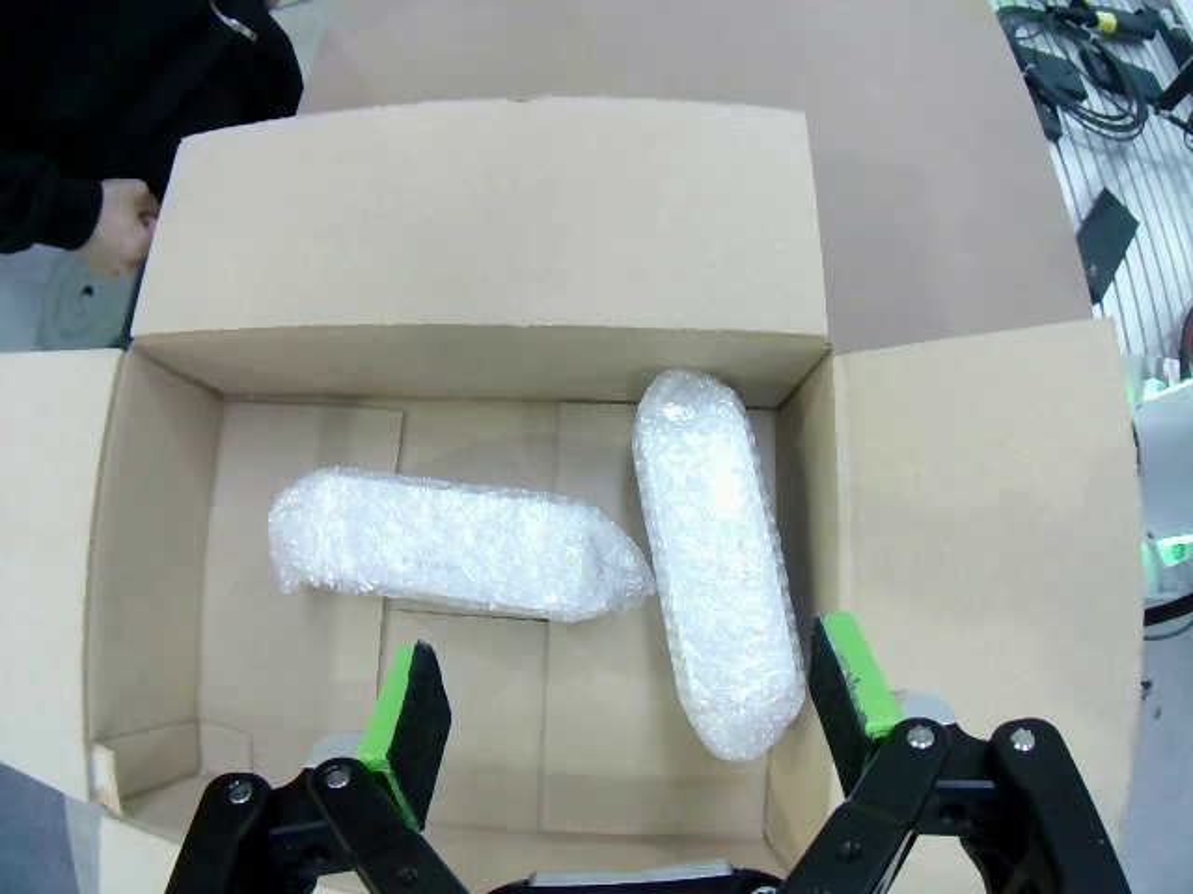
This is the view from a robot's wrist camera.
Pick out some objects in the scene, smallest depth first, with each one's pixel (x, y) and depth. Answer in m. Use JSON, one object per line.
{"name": "open cardboard box", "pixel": [487, 293], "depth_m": 0.283}
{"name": "bubble wrapped package", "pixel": [714, 541], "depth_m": 0.287}
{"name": "bubble wrapped package", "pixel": [466, 546], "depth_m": 0.288}
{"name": "black flat plate", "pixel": [1106, 233], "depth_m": 0.548}
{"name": "coiled black cable", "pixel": [1128, 118], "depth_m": 0.559}
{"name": "black flat plate", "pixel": [1063, 73], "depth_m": 0.591}

